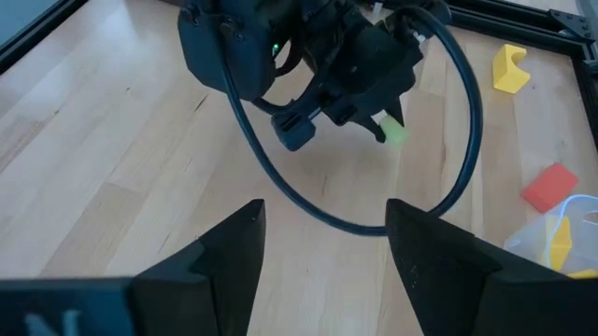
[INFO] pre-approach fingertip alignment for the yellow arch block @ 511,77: Right by 27.7 centimeters; up by 2.8 centimeters.
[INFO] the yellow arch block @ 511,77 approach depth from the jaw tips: 32.6 centimeters.
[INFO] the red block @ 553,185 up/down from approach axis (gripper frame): Down by 8.0 centimeters.
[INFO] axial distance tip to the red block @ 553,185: 20.9 centimeters.
